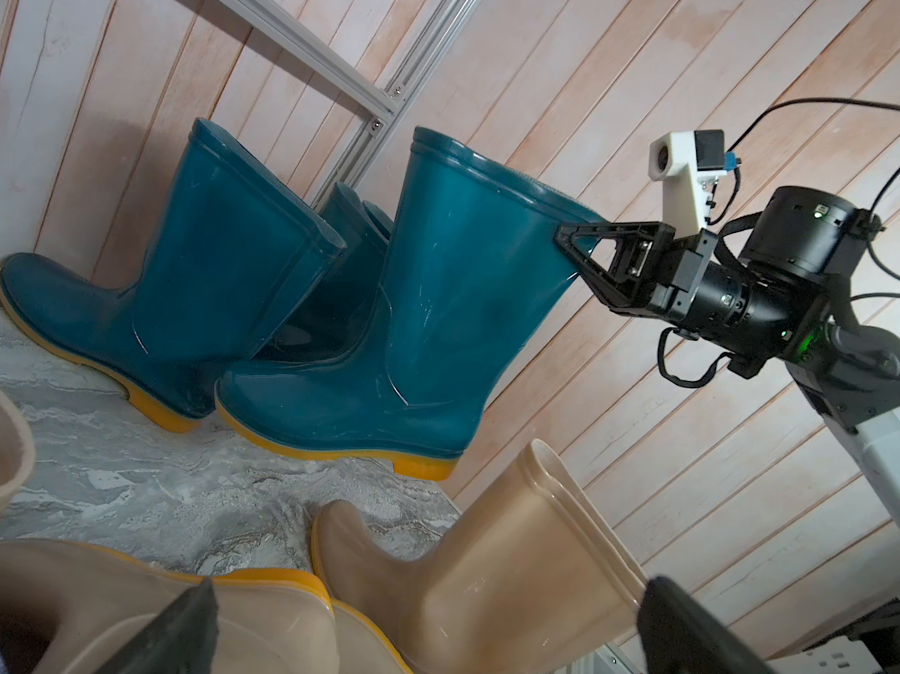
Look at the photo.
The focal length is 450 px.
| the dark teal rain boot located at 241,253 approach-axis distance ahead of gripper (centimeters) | 34 |
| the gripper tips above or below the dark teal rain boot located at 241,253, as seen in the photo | below |
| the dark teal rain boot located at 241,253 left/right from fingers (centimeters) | left 17 |
